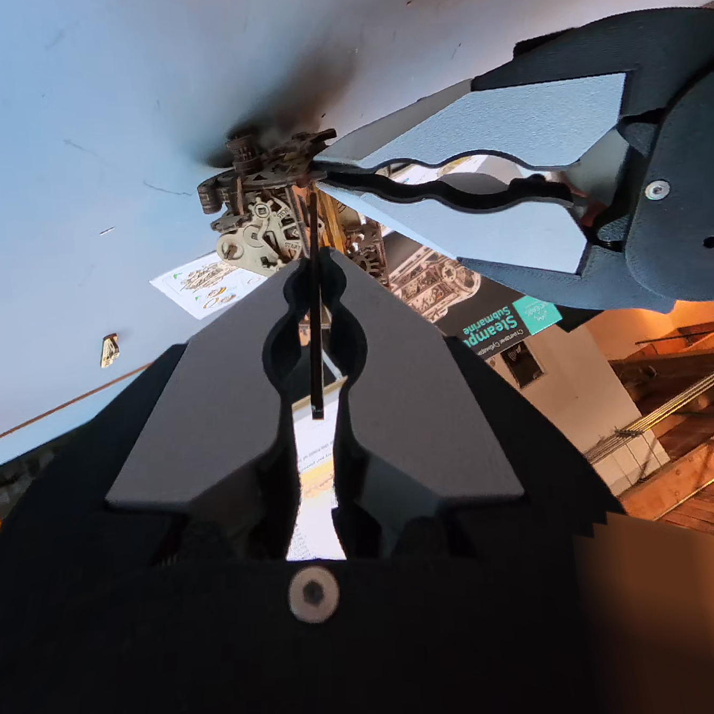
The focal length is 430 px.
From this vantage point, how far off is the point at (708, 411)?
About 528.6 cm.
The point at (170, 375) — depth?
About 8.5 cm.
the depth at the point at (270, 476)?
About 7.3 cm.
For the log: distance between the point at (168, 90) and the point at (170, 375)?
About 10.7 cm.
I want the one farther from the camera, the point at (387, 493) or the point at (122, 197).
The point at (122, 197).
